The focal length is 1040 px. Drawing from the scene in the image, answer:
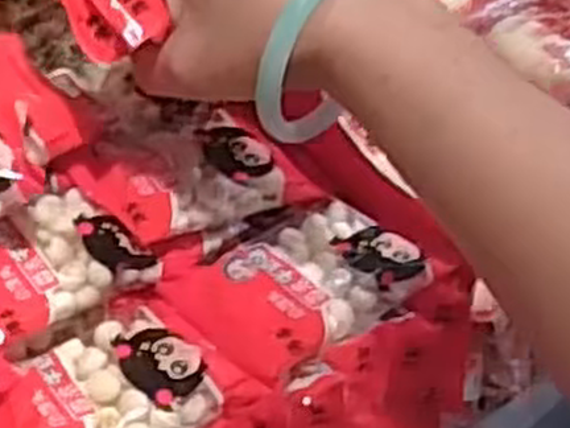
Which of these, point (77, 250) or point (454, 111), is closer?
point (454, 111)

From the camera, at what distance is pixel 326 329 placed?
0.449 m

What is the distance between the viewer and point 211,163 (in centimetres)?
49.5

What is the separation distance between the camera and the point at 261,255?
0.471 m

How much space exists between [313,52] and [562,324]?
125mm

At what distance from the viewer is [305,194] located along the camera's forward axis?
0.506 metres

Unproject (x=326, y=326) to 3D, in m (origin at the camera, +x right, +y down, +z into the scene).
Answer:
(0.018, 0.049, 0.450)

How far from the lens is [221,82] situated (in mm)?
401

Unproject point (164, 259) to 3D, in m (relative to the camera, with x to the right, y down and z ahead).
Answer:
(-0.056, 0.021, 0.480)

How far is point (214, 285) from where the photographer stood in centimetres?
46.4

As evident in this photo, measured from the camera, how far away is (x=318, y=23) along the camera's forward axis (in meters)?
0.371

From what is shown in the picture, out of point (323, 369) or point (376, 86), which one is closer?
point (376, 86)

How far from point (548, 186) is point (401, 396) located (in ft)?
0.588

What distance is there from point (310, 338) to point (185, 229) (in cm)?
8.0

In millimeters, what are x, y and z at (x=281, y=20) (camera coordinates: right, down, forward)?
(-2, -69, 379)

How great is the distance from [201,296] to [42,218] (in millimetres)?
83

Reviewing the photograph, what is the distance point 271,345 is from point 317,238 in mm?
71

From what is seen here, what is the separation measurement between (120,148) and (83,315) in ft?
0.269

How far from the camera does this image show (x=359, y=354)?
0.452 meters

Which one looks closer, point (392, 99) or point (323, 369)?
point (392, 99)

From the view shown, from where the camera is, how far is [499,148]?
340mm
